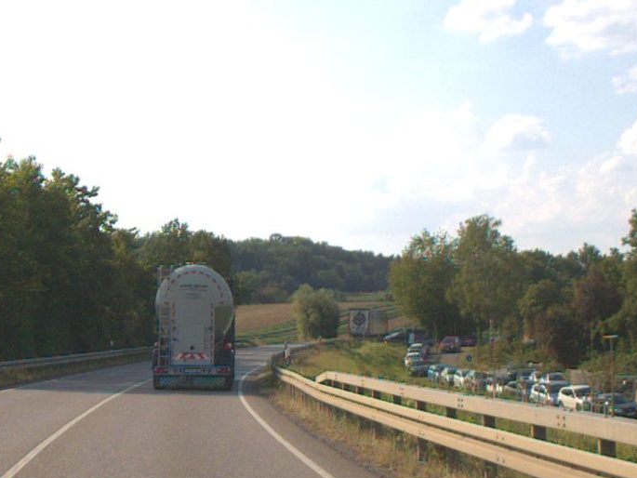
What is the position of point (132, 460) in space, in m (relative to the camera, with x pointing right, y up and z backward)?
(-2.29, -2.61, -18.36)

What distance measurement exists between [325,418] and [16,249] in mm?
39101

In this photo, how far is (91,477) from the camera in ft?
52.0

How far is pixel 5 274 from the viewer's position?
6763 cm

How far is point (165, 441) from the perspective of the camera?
72.1 ft

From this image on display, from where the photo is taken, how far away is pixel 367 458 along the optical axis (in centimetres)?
1960

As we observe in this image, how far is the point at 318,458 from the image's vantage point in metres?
19.2

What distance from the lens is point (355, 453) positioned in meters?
20.3

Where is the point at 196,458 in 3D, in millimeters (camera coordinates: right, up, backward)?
(-1532, -2641, -18890)

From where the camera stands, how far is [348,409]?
90.8ft

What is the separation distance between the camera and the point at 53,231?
72610 millimetres

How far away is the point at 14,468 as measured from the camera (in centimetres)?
1680

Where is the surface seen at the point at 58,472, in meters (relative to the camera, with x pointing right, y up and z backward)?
(-2.87, -2.46, -16.33)
